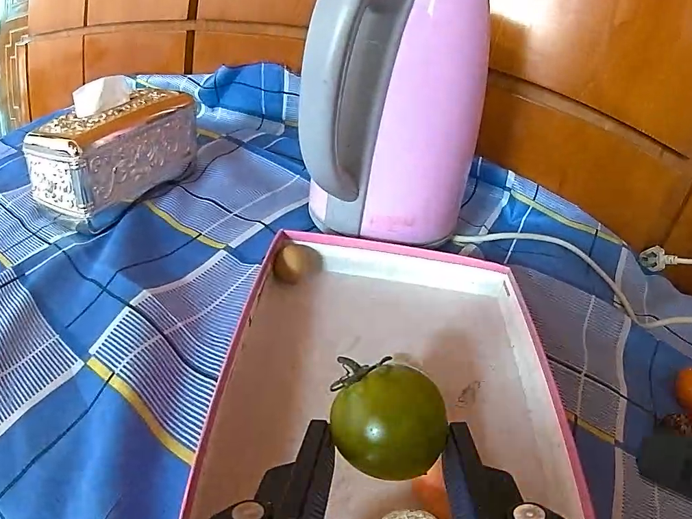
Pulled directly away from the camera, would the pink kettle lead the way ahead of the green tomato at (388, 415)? Yes
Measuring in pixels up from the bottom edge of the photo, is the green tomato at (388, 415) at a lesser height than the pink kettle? Yes
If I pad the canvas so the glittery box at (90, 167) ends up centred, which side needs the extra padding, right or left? Left
